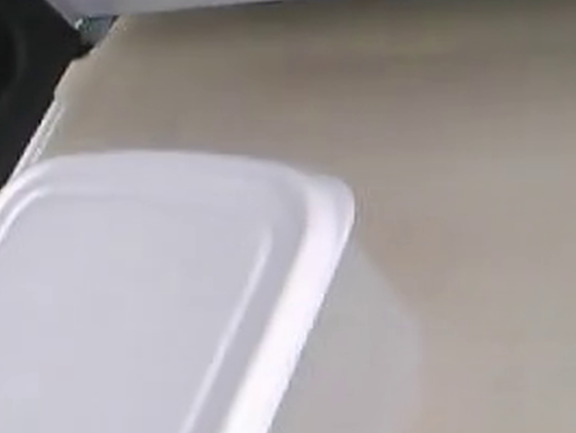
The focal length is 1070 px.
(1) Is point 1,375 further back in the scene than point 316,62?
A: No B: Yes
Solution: A
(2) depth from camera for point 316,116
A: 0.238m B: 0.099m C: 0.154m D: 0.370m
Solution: D
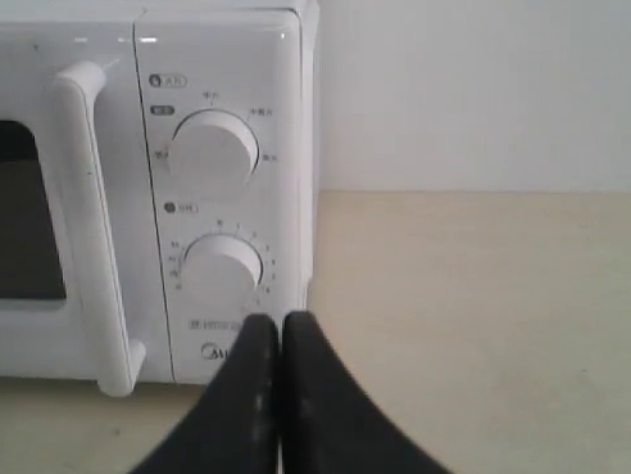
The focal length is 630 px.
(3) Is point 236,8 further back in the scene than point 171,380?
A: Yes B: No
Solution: B
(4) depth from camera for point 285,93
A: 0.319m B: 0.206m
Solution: A
